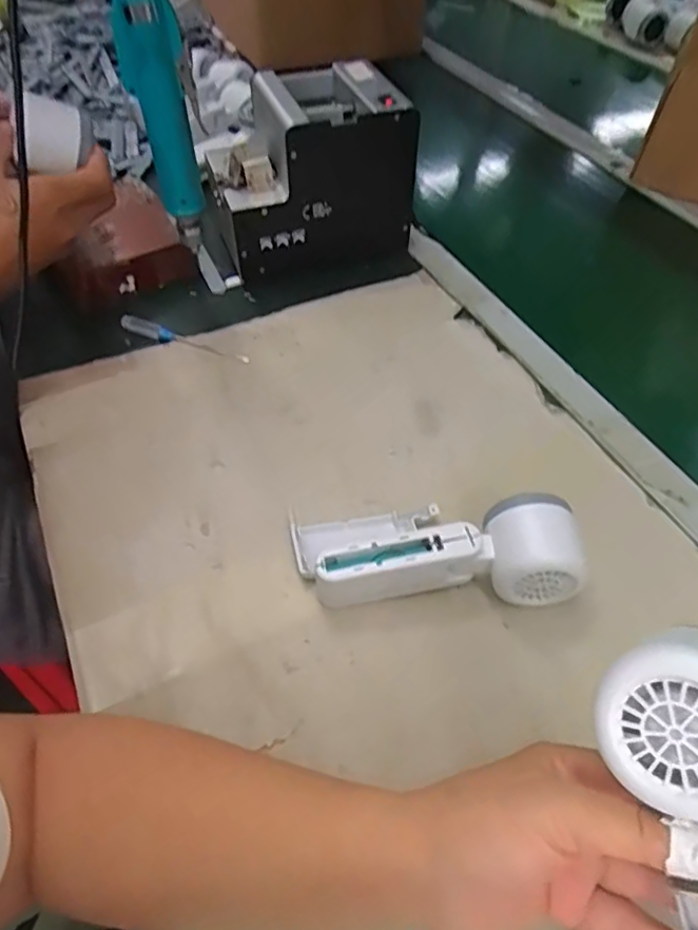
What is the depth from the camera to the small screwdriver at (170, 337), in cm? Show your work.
Opposite edges: (121, 318), (247, 364)
Real size across the line of sight ≈ 12.1 cm
Size in the image = √((247 - 121)² + (364 - 318)²) = 134 px
Focal length ≈ 620 px
Distance = focal length × real size / size in the image = 620 × 12.1 / 134 = 56.0 cm
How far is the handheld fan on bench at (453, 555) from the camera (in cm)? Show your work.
Opposite edges: (302, 578), (583, 543)
Real size across the line of sight ≈ 18.2 cm
Size in the image = √((583 - 302)² + (578 - 543)²) = 283 px
Distance = focal length × real size / size in the image = 620 × 18.2 / 283 = 39.9 cm
